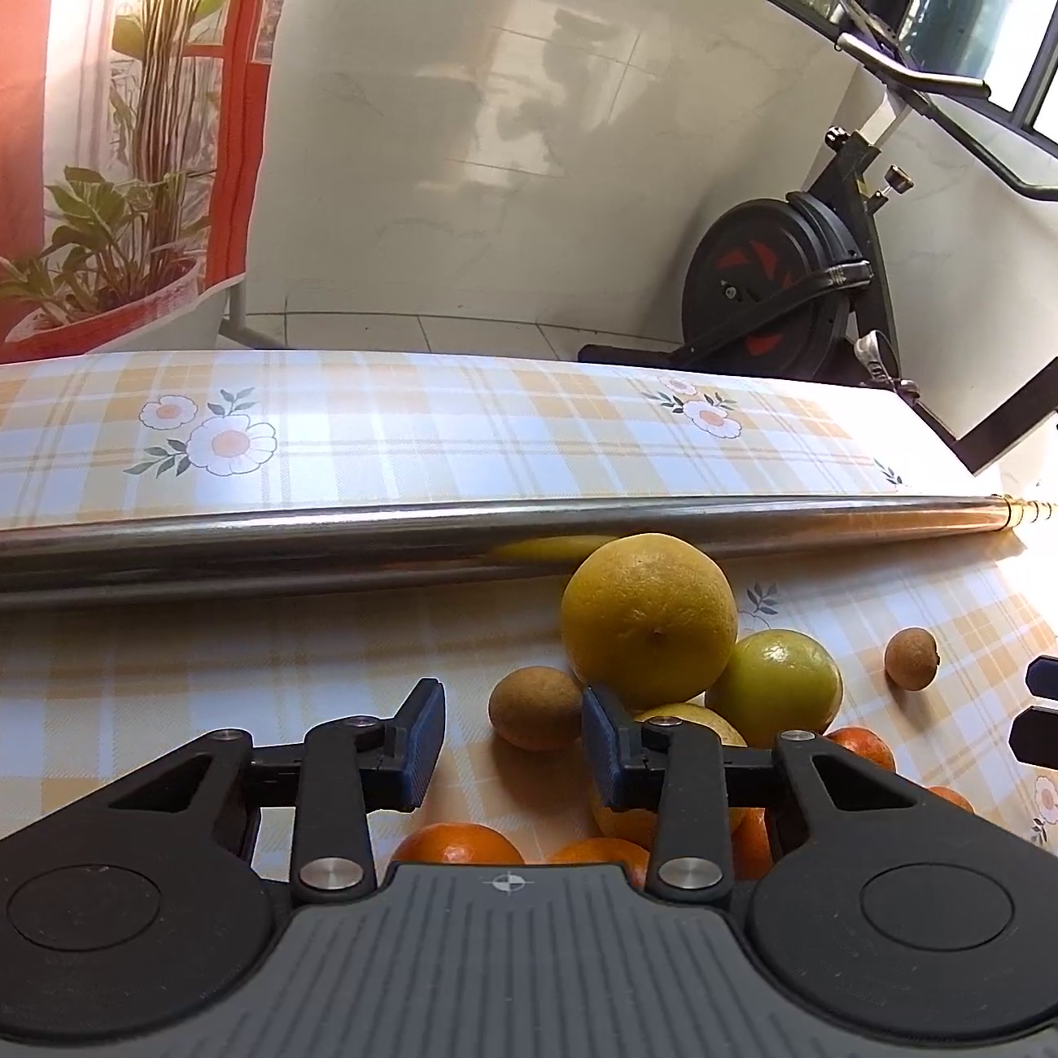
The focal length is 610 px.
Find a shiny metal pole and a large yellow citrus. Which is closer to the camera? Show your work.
Shiny metal pole: at (343, 548), depth ≈ 18.4 cm
Large yellow citrus: at (650, 615), depth ≈ 16.3 cm
Depths: 16.3 < 18.4
Closer to the camera: large yellow citrus
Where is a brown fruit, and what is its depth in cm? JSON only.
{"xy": [912, 659], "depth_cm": 22.7}
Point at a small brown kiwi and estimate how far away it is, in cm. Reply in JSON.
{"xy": [537, 699], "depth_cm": 16.4}
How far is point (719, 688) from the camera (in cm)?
17.8
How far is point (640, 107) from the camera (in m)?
1.033
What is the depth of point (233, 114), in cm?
64.7
